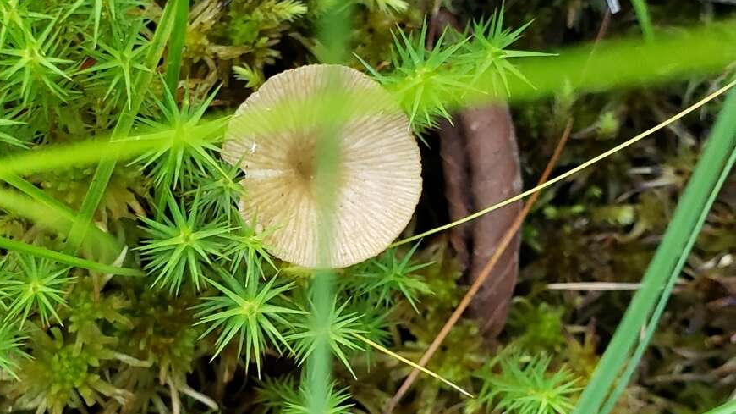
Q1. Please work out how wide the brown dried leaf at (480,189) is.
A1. 0.5 in.

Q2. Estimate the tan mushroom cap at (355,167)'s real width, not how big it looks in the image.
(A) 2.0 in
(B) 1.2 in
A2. B

